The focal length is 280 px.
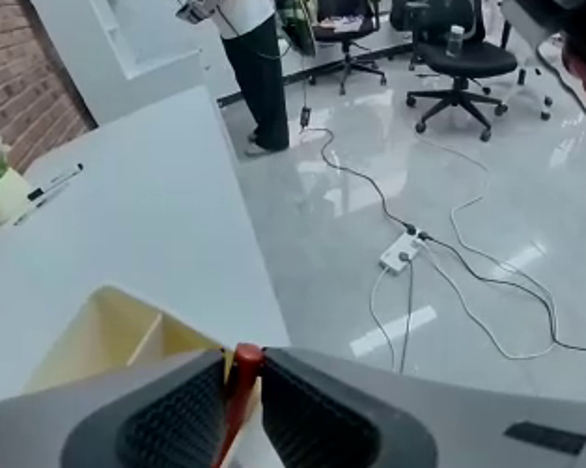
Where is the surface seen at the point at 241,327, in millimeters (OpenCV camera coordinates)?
(-41, 77, 223)

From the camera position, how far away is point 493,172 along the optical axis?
1270 millimetres

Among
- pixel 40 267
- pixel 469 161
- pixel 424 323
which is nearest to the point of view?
pixel 40 267

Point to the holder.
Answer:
(97, 336)

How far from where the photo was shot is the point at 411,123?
1.662 meters

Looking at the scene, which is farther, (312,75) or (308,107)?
(312,75)

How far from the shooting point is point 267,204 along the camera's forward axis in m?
1.417

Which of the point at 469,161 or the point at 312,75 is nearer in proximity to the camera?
the point at 469,161

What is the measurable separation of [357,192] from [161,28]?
2.005 metres

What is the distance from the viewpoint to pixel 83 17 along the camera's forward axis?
2.481ft

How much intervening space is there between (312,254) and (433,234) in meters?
0.507

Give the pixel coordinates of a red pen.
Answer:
[241,392]

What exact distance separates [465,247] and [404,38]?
7.941ft

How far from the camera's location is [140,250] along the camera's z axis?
29.9cm

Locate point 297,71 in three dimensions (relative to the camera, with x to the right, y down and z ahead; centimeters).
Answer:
(7.9, -150.9, 238.3)

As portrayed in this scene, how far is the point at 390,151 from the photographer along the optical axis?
4.984 ft

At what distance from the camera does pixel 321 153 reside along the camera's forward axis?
1.623 m

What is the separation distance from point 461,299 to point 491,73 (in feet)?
3.737

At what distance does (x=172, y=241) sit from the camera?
0.302 meters
